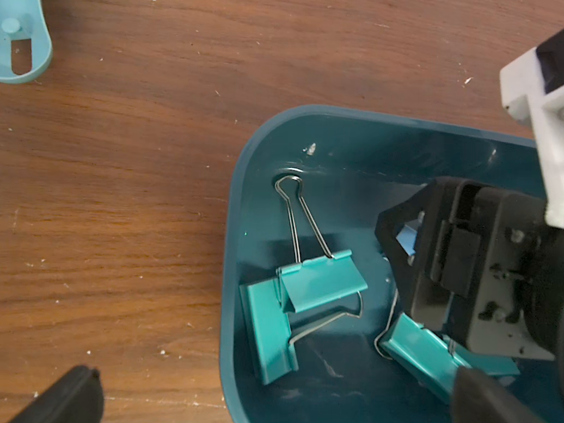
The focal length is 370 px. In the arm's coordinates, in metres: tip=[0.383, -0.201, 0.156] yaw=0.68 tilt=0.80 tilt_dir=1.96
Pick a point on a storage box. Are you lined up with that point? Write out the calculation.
Storage box: at (235, 207)
Where the gripper would land if lowered vertically: (222, 330)
Gap right in the picture ≈ 0.004 m
Gap up in the picture ≈ 0.051 m
Picture right, in the arm's axes = (cos(yaw), sin(yaw)) = (cos(0.68), sin(0.68)) = (0.778, 0.629)
Picture up, in the arm's axes = (-sin(yaw), cos(yaw)) = (-0.629, 0.778)
Move = gap right × picture right + gap up × picture up = 0.004 × (0.778, 0.629) + 0.051 × (-0.629, 0.778) = (-0.029, 0.042) m
Goal = tip + move = (0.383, -0.201) + (-0.029, 0.042) = (0.354, -0.159) m
Distance to move = √((-0.029)² + 0.042²) = 0.051 m
Lined up (within 0.02 m)? 0.051 ≥ 0.02, so no
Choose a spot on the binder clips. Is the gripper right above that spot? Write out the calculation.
Binder clips: at (318, 282)
Where the gripper would land if lowered vertically: (222, 330)
Gap right in the picture ≈ 0.066 m
Gap up in the picture ≈ 0.018 m
Picture right, in the arm's axes = (cos(yaw), sin(yaw)) = (cos(0.68), sin(0.68)) = (0.778, 0.629)
Picture up, in the arm's axes = (-sin(yaw), cos(yaw)) = (-0.629, 0.778)
Move = gap right × picture right + gap up × picture up = 0.066 × (0.778, 0.629) + 0.018 × (-0.629, 0.778) = (0.040, 0.056) m
Goal = tip + move = (0.383, -0.201) + (0.040, 0.056) = (0.423, -0.145) m
Distance to move = √(0.040² + 0.056²) = 0.069 m
Lined up (within 0.02 m)? 0.069 ≥ 0.02, so no
